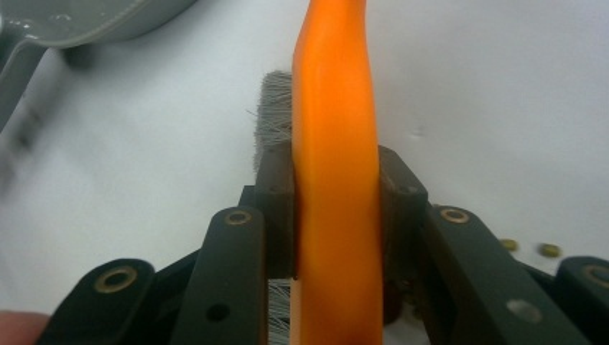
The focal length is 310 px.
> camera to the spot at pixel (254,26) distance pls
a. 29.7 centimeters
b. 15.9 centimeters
b.
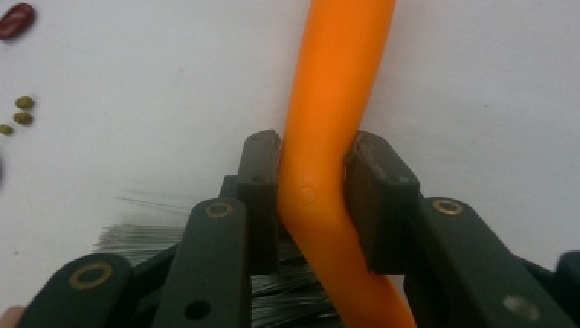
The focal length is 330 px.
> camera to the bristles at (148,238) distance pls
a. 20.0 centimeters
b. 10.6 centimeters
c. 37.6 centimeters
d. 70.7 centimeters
b.
